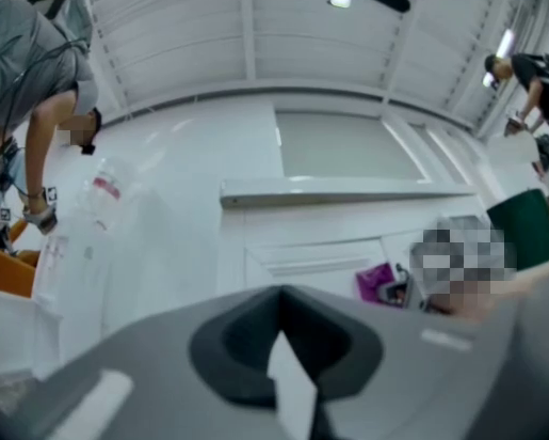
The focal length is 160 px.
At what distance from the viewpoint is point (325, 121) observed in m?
1.679

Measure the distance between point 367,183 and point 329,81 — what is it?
206.0 cm

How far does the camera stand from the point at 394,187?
0.345 m

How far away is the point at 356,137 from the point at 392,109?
106.4cm

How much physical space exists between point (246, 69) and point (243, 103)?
394mm

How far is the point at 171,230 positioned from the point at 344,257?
3.010 ft

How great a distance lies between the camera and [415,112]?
5.592ft

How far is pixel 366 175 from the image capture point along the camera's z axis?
4.201ft

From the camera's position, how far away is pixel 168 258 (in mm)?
769

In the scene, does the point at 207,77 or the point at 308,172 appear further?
the point at 207,77

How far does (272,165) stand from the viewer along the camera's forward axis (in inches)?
42.98

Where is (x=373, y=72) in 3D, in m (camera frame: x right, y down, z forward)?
(1.366, -2.009, 1.457)

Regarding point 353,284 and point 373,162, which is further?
point 373,162

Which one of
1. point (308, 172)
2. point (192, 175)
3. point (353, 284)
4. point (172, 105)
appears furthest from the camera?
point (172, 105)

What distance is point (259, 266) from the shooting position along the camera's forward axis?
0.283 m

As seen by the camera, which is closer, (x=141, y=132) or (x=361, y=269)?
(x=361, y=269)

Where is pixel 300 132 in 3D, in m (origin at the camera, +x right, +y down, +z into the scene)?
(0.269, -0.918, 1.540)

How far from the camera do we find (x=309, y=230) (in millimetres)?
318

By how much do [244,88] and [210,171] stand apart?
1.319 meters

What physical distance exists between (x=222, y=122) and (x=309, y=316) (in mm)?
1715

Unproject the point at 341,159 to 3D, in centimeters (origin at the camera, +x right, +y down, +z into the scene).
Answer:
(62.8, -55.8, 136.5)

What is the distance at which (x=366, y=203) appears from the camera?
351 millimetres

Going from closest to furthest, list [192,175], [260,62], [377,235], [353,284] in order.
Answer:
[353,284] → [377,235] → [192,175] → [260,62]
